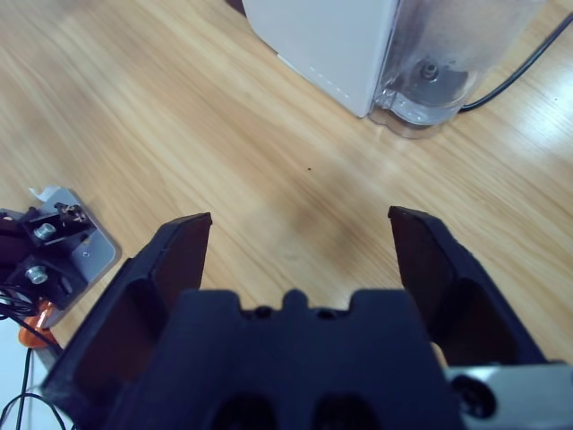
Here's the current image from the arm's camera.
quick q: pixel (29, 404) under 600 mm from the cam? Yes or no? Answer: Yes
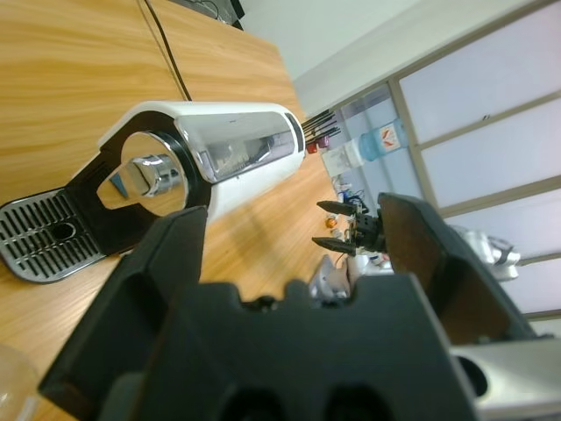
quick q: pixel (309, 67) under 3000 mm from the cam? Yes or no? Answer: Yes
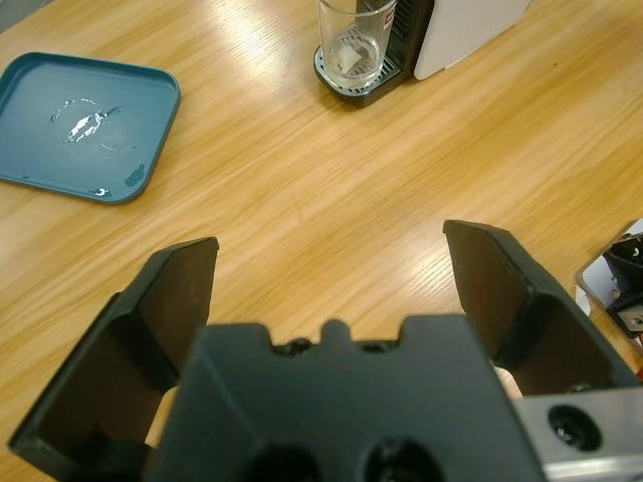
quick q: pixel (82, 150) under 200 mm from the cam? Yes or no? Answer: No
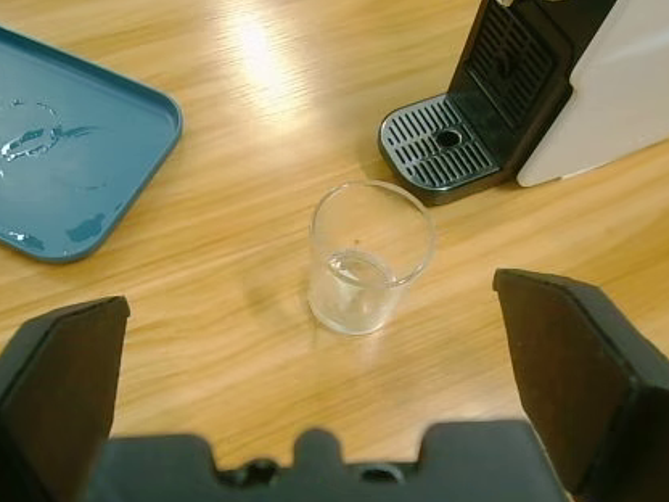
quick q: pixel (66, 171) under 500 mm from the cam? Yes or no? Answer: Yes
